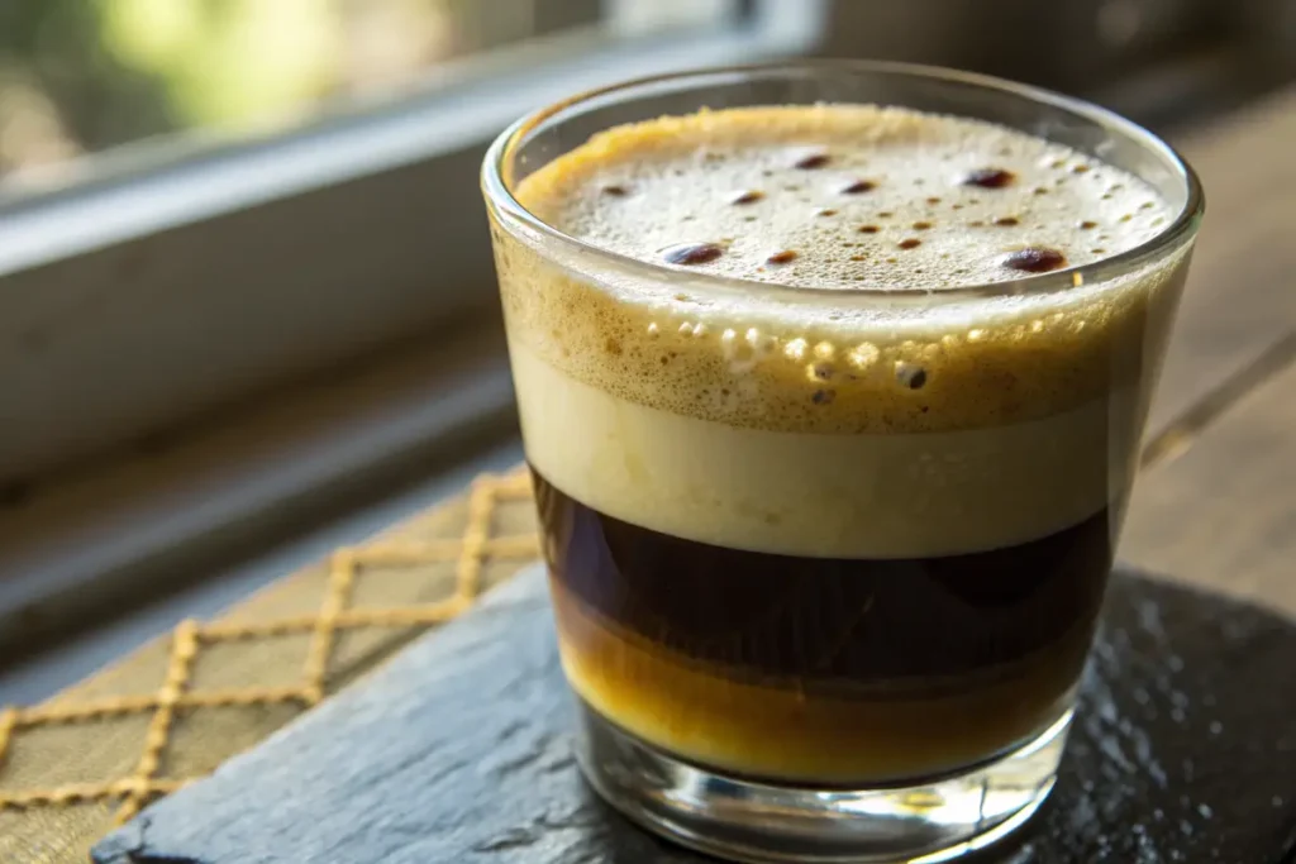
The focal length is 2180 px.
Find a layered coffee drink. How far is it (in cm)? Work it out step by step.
Pixel: (829, 430)
Edge pixels: (829, 104), (829, 783)
Size in pixels = 783 - 104 = 679 px
Actual size ≈ 7.7 cm
Distance = focal length * actual size / size in pixels = 2180 * 7.7 / 679 = 24.7 cm
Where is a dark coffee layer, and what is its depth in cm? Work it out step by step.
Pixel: (829, 601)
Edge pixels: (553, 574), (1094, 616)
Size in pixels = sqrt((1094 - 553)^2 + (616 - 574)^2) = 543 px
Actual size ≈ 6.2 cm
Distance = focal length * actual size / size in pixels = 2180 * 6.2 / 543 = 24.9 cm
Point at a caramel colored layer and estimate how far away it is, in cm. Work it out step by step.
Pixel: (800, 715)
Edge pixels: (575, 688), (1057, 719)
Size in pixels = sqrt((1057 - 575)^2 + (719 - 688)^2) = 483 px
Actual size ≈ 5.7 cm
Distance = focal length * actual size / size in pixels = 2180 * 5.7 / 483 = 25.7 cm
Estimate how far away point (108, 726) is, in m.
0.294
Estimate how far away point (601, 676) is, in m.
0.270
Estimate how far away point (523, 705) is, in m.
0.293
